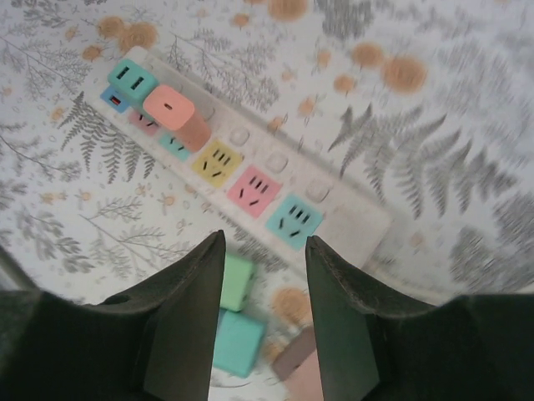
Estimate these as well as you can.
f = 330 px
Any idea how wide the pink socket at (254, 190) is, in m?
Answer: Somewhere near 0.033 metres.
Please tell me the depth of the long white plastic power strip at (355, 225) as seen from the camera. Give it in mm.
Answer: The camera is 250 millimetres from the long white plastic power strip at (355, 225).
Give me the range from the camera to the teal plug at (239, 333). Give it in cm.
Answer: Looks like 24.4 centimetres.
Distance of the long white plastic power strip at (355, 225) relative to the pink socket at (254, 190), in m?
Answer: Close to 0.084 metres.
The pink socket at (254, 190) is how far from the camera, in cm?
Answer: 26.9 centimetres or so.
